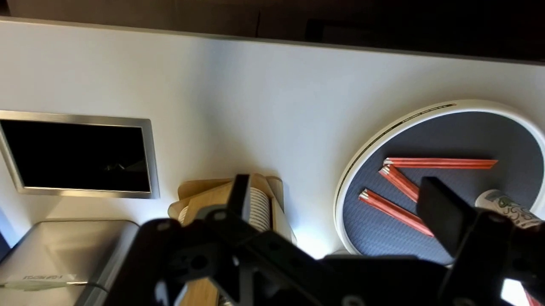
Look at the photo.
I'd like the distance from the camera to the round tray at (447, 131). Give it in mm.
Looks like 582 mm.
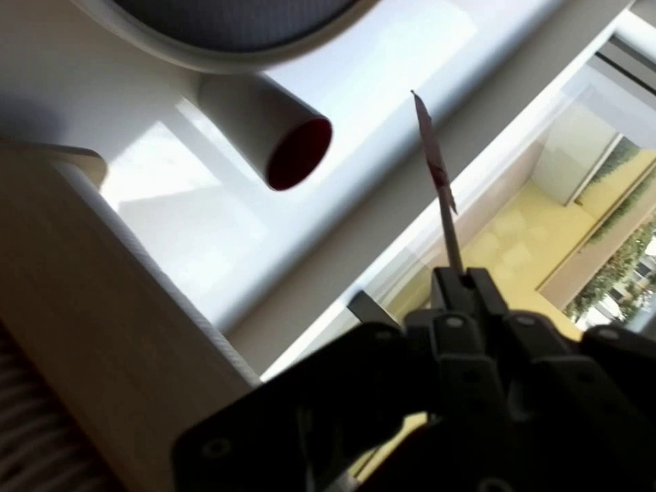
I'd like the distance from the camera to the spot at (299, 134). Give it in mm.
Looks like 499 mm.
